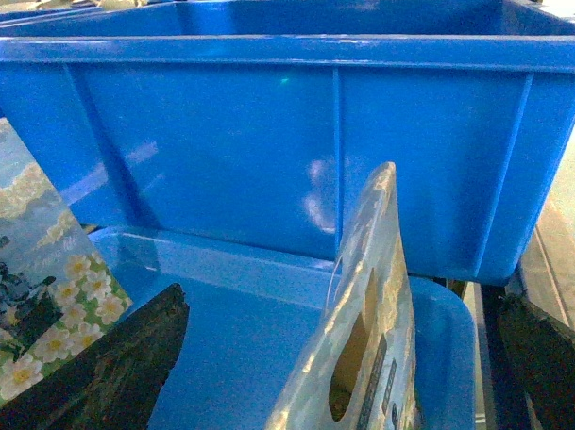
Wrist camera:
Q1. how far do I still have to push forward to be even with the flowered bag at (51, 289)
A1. 11.0 cm

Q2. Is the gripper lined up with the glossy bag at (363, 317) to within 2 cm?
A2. Yes

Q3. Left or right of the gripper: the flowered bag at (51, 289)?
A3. Left

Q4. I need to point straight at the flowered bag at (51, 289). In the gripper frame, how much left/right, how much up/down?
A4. Left 17.9 cm, down 9.9 cm

